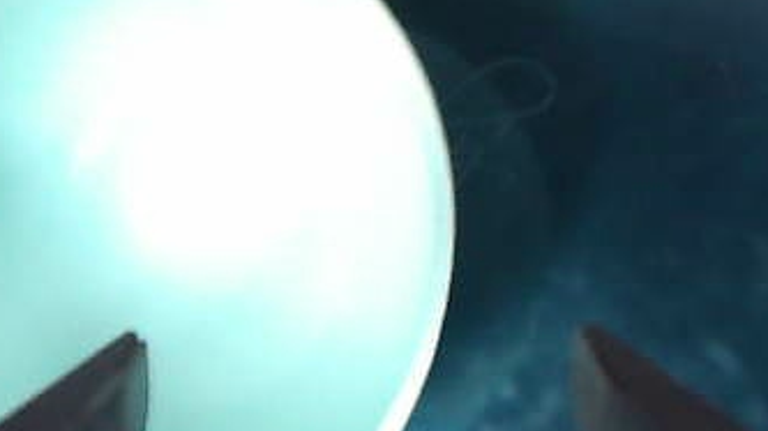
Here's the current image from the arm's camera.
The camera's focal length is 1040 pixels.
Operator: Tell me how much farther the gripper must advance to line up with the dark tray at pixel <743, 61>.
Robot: 9.3 centimeters
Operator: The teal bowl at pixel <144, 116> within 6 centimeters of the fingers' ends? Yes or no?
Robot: no
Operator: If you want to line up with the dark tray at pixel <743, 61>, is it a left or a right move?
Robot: right
